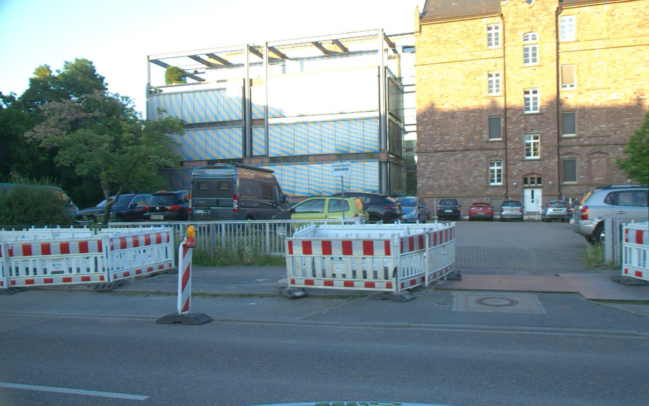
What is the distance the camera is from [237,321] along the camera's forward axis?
8.62m

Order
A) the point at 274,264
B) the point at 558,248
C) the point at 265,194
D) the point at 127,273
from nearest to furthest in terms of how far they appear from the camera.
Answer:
1. the point at 127,273
2. the point at 274,264
3. the point at 558,248
4. the point at 265,194

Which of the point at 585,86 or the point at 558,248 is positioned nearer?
the point at 558,248

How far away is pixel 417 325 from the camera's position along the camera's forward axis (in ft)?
25.8

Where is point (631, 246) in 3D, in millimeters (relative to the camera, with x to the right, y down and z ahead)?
(5888, 874, 10631)

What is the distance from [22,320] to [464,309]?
7.33 m

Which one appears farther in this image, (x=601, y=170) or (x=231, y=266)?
(x=601, y=170)

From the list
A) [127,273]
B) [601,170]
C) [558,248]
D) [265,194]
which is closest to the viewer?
[127,273]

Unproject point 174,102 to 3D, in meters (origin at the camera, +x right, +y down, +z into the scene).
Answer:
(-16.37, -9.79, 57.72)

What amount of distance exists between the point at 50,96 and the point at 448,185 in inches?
1519

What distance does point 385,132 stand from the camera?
51.5 meters

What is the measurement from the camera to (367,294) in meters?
9.92

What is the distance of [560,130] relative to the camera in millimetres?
46618

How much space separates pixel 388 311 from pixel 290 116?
152 feet

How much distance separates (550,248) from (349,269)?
6740 millimetres

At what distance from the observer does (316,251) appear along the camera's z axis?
10.0 m

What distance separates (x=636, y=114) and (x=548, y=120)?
675 cm

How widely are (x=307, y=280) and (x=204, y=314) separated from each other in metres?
1.95

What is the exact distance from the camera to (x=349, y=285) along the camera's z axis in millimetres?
9823

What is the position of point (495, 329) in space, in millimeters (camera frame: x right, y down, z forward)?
(2293, 1720, 7575)

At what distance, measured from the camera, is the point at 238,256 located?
582 inches

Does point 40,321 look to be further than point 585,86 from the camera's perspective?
No

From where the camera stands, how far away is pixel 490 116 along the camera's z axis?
4841 centimetres
